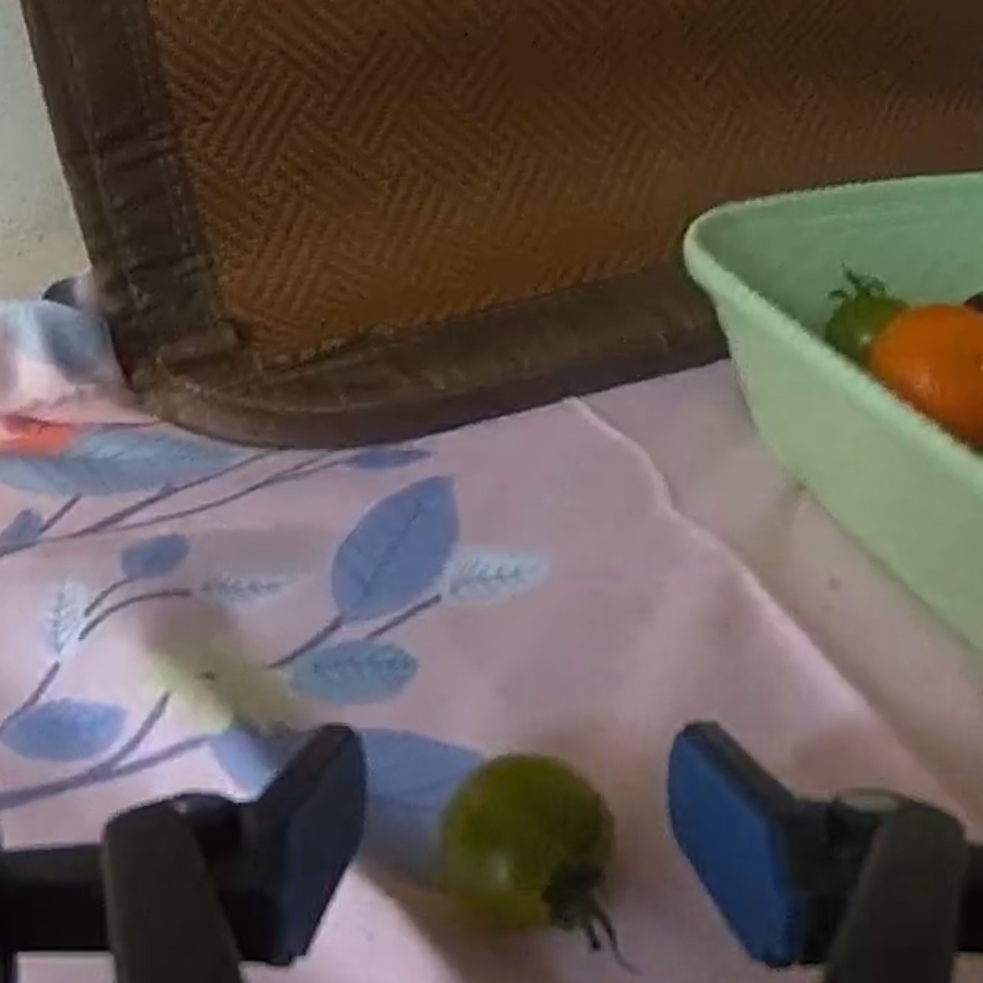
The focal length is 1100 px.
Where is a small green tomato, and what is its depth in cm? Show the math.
Position in the image: (527, 837)
Opposite edges: (502, 928), (547, 758)
Apparent span = sqrt((547 - 502)**2 + (928 - 758)**2) = 176 px
Physical span ~ 2.7 cm
Distance = focal length * physical span / apparent span = 1100 * 2.7 / 176 = 16.9 cm
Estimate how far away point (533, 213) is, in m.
0.361
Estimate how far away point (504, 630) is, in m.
0.225
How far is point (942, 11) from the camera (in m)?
0.383
